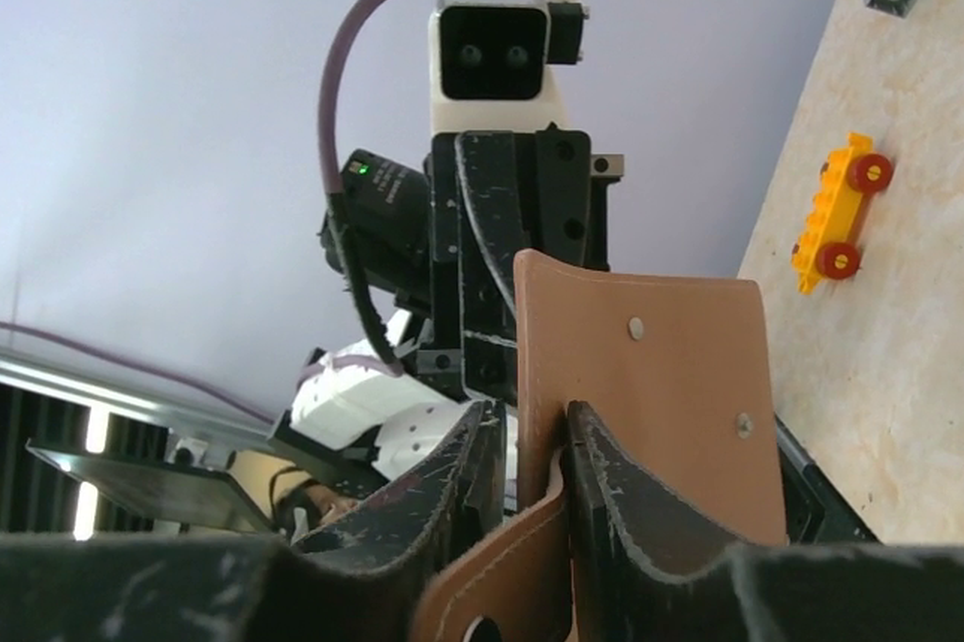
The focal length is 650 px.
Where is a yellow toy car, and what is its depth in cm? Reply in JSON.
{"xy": [855, 169], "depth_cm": 45.1}
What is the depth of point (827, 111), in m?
0.593
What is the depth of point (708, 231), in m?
0.768
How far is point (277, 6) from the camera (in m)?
0.711
